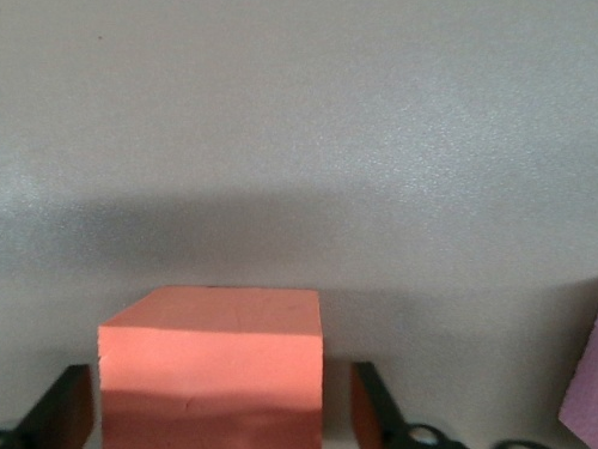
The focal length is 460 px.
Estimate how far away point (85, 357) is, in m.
0.190
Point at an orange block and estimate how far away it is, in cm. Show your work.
Pixel: (211, 370)
Edges: (102, 388), (321, 388)
Size in pixels = 321 − 102 = 219 px
Actual size ≈ 6.0 cm
Depth = focal length × actual size ÷ size in pixels = 460 × 6.0 ÷ 219 = 12.6 cm
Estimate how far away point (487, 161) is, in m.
0.171
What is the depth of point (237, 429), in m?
0.124
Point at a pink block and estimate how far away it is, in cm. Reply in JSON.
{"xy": [597, 411], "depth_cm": 15.4}
